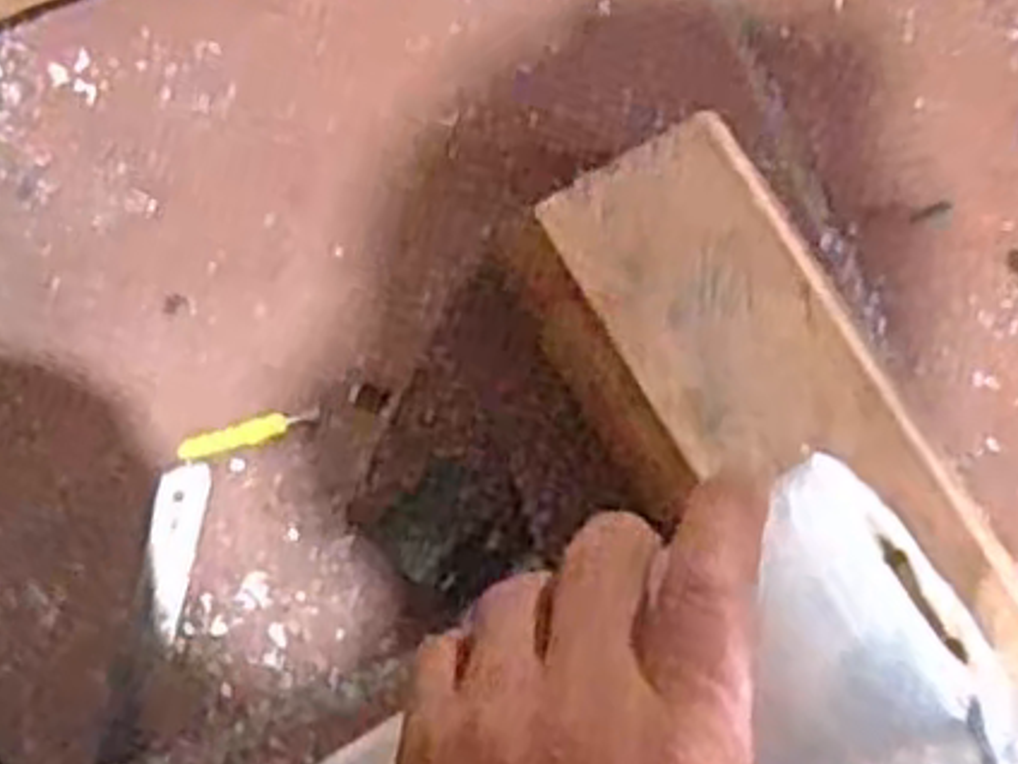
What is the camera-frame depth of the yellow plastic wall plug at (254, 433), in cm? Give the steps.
Opposite edges: (175, 455), (317, 415)
Real size across the line of sight ≈ 5.2 cm
Apparent size = √((317 - 175)² + (455 - 415)²) = 148 px
Focal length ≈ 1540 px
Distance = focal length · real size / apparent size = 1540 · 5.2 / 148 = 54.1 cm
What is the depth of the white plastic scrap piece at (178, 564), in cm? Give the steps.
Opposite edges: (197, 462), (160, 641)
Real size across the line of sight ≈ 6.5 cm
Apparent size = √((197 - 160)² + (641 - 462)²) = 183 px
Distance = focal length · real size / apparent size = 1540 · 6.5 / 183 = 54.7 cm
